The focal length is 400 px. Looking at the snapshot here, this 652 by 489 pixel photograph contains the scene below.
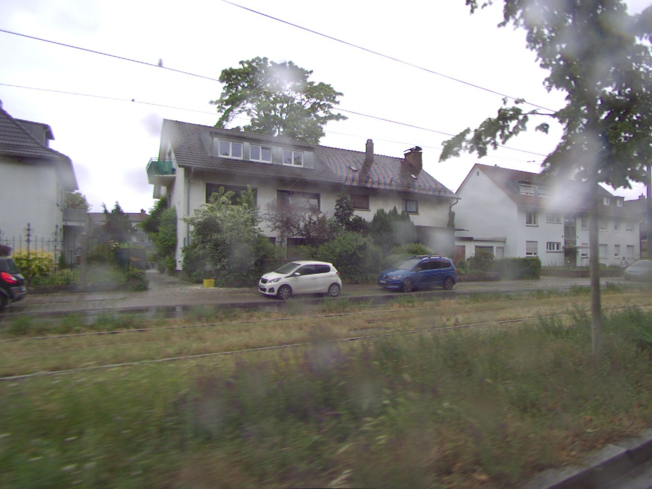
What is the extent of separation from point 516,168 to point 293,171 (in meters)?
30.4

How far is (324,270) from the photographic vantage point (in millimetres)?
17200

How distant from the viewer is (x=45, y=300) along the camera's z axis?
13.8m

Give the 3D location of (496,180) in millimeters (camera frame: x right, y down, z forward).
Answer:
(16663, -5977, 39125)

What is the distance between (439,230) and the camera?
107ft

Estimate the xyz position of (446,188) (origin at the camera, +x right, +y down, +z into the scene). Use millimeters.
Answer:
(10004, -4522, 33341)

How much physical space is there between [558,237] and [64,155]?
139ft

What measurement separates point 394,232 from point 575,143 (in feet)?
70.2

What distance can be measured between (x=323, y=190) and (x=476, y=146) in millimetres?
22482

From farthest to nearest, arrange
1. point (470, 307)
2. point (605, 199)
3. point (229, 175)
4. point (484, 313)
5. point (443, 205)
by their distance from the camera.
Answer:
1. point (605, 199)
2. point (443, 205)
3. point (229, 175)
4. point (470, 307)
5. point (484, 313)

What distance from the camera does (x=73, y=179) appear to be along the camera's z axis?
29388 millimetres

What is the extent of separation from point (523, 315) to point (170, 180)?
23.4 metres

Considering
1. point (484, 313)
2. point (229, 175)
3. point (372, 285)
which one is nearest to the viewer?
point (484, 313)

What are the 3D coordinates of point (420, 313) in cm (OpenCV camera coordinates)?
(232, 162, 981)

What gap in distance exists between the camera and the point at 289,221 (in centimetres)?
2195

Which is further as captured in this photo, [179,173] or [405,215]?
[405,215]

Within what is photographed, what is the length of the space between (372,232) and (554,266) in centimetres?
1781

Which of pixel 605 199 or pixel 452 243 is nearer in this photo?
pixel 452 243

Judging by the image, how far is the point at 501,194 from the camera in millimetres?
38735

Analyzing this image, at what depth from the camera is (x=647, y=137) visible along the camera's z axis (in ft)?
15.5

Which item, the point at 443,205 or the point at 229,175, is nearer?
the point at 229,175

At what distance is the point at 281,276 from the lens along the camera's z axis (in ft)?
53.0

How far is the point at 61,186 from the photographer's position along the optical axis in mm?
28910
